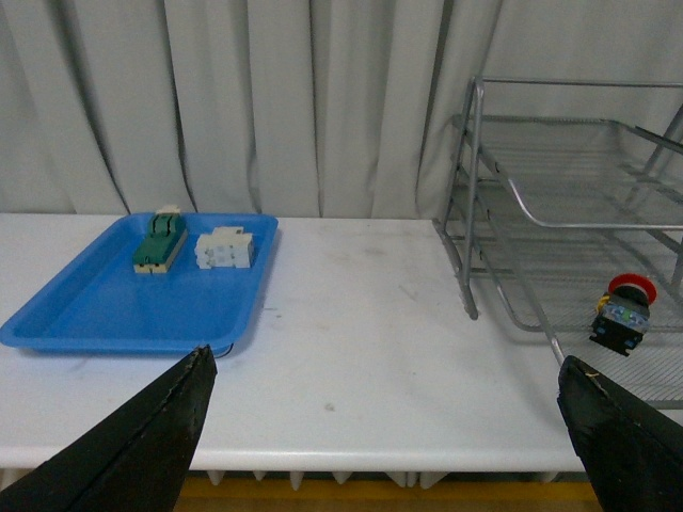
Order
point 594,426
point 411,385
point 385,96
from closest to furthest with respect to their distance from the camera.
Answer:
point 594,426 → point 411,385 → point 385,96

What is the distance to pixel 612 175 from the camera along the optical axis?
2.248ft

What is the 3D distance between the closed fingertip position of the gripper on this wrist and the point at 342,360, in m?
0.377

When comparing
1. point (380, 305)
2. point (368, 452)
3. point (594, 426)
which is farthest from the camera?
point (380, 305)

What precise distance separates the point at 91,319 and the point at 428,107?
56.4 centimetres

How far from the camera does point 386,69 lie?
63.2 centimetres

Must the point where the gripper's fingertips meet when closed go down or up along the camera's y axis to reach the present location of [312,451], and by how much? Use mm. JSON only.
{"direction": "down", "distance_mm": 145}

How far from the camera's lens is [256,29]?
583mm

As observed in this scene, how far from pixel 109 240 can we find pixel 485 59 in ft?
2.015

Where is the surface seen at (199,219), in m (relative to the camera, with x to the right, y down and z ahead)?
(-0.234, -0.071, 0.701)

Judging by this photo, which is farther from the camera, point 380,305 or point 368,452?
point 380,305

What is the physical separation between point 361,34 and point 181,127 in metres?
0.309

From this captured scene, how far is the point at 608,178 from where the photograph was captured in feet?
2.255

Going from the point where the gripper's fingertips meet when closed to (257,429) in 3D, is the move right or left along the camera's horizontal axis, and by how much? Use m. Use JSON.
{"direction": "left", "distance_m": 0.086}

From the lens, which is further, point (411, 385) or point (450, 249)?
point (450, 249)

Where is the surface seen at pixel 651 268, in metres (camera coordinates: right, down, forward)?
(0.426, 0.008, 0.579)

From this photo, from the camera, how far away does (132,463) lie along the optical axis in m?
0.069

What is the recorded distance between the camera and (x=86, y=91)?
0.645 m

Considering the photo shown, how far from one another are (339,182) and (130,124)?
34.4cm

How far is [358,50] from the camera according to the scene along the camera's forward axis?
0.610 metres

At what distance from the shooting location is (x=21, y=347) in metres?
0.437

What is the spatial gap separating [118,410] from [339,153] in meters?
0.654

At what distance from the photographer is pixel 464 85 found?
635 millimetres

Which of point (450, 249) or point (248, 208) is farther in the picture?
point (248, 208)

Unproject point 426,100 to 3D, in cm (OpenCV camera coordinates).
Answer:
(13.0, -24.6, 64.7)

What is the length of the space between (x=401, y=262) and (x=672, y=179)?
38.0 cm

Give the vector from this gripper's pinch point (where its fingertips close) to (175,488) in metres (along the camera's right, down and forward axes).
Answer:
(-0.042, 0.024, -0.017)
